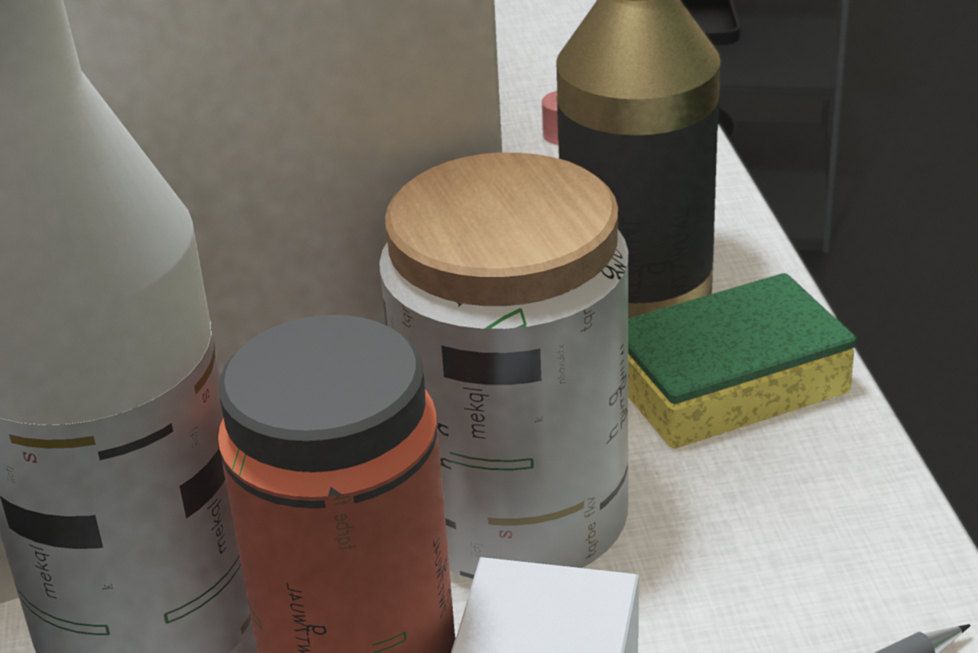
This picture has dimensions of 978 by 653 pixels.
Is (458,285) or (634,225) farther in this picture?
(634,225)

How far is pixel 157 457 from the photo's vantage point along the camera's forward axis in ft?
1.593

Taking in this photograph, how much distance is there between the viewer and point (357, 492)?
0.463 metres

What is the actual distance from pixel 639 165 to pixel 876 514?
6.83 inches

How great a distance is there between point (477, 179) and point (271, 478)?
0.530 ft

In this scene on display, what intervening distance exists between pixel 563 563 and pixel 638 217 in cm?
17.2

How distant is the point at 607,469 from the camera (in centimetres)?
60.1

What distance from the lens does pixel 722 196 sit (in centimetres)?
83.7

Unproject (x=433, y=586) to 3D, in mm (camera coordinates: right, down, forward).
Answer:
(-17, 78, 505)

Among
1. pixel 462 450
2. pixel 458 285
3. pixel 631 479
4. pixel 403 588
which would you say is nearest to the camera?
pixel 403 588

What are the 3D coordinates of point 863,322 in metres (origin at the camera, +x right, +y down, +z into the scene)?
(0.460, -0.005, 2.046)

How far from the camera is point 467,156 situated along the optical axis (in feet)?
1.997

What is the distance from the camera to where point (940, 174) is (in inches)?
91.41

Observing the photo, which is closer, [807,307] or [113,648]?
[113,648]

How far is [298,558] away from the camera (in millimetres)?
477

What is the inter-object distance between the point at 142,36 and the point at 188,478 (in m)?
0.143

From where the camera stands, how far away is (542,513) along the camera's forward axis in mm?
593
